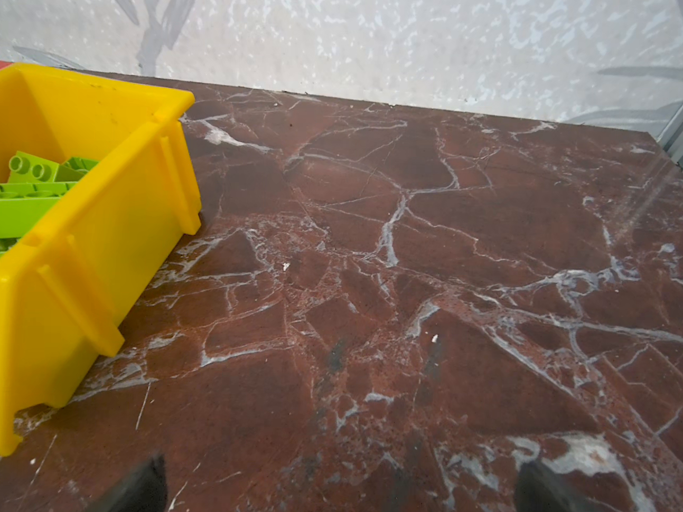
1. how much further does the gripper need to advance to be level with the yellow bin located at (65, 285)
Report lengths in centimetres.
approximately 6.5 centimeters
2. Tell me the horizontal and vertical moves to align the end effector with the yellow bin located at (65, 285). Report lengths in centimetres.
10.6 centimeters left / 2.0 centimeters up
